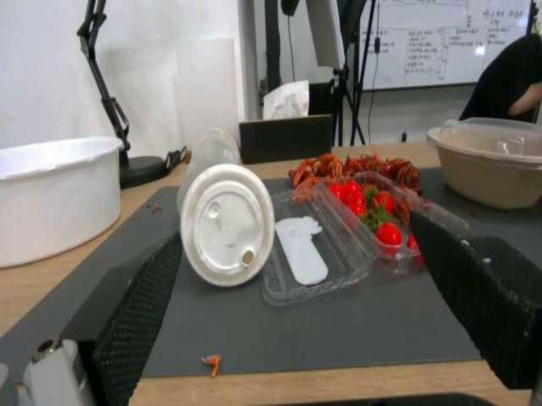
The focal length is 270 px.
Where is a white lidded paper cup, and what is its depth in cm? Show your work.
Pixel: (228, 223)
Endpoints: (180, 227), (274, 222)
Size in the image = sqrt((274 - 180)^2 + (227 - 222)^2) = 94 px
Real size ≈ 9.0 cm
Distance from the camera = focal length * real size / size in the image = 270 * 9.0 / 94 = 25.9 cm
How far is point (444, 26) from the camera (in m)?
2.28
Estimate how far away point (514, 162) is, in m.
0.32
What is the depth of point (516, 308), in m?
0.07
